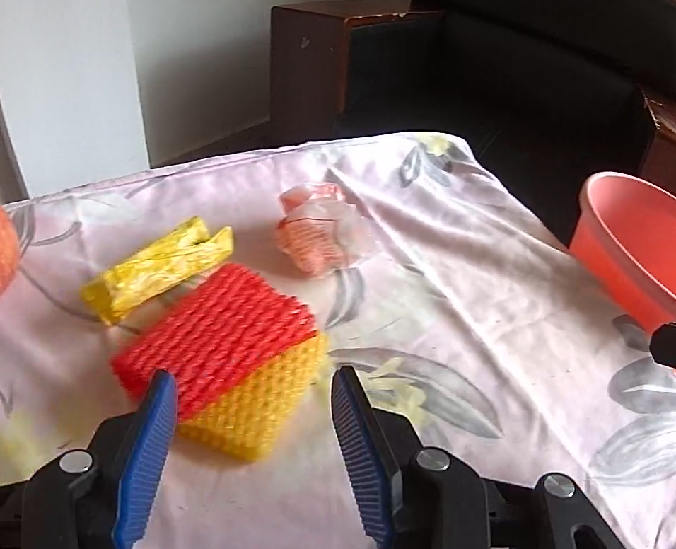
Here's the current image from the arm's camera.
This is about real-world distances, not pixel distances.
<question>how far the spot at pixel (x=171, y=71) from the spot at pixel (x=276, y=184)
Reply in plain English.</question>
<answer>Just about 0.901 meters.</answer>
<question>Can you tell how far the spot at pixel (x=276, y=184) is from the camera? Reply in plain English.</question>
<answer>Approximately 0.345 meters.</answer>
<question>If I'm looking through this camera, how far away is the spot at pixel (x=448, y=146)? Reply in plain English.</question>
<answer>About 0.412 meters from the camera.</answer>
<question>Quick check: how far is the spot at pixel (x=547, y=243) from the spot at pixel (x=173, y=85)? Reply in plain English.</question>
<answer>It's about 1.057 meters.</answer>
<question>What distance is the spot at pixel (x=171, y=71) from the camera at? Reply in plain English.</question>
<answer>Somewhere near 1.012 meters.</answer>
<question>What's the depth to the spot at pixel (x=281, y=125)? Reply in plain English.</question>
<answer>Roughly 0.903 meters from the viewpoint.</answer>
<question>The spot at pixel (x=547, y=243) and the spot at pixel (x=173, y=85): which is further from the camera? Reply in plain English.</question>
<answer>The farther one is the spot at pixel (x=173, y=85).</answer>
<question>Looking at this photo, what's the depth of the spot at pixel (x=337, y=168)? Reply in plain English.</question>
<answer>The spot at pixel (x=337, y=168) sits about 0.368 meters away.</answer>
